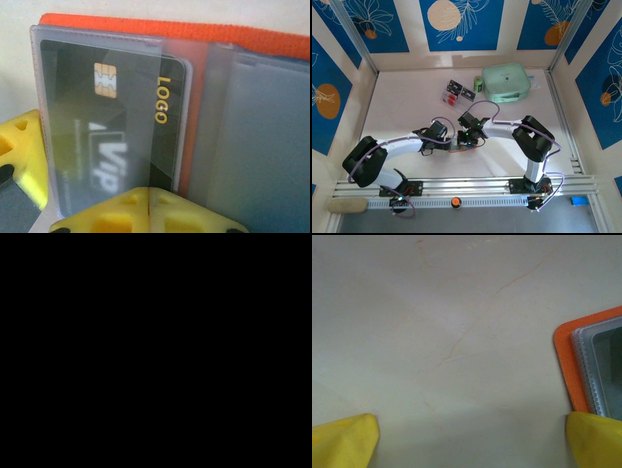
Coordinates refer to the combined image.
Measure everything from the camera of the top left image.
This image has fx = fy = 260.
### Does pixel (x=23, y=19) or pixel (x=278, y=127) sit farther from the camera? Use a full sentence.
In terms of distance to the camera, between pixel (x=23, y=19) and pixel (x=278, y=127) the larger belongs to pixel (x=23, y=19).

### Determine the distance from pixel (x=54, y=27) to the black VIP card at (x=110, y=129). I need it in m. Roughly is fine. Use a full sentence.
A straight line from pixel (x=54, y=27) to the black VIP card at (x=110, y=129) would be 0.04 meters long.

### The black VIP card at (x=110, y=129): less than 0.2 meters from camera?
Yes.

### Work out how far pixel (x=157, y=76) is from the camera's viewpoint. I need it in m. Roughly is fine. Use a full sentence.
Looking through the camera, pixel (x=157, y=76) is about 0.08 meters away.

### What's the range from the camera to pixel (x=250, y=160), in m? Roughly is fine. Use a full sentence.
From the lens, pixel (x=250, y=160) is about 0.07 meters away.

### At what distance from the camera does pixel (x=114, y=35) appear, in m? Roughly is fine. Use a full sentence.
The distance from the camera to pixel (x=114, y=35) is 0.08 meters.

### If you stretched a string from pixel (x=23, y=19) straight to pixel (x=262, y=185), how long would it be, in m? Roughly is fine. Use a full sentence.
The estimated distance from pixel (x=262, y=185) to pixel (x=23, y=19) is 0.11 meters.

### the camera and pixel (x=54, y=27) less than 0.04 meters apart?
No.

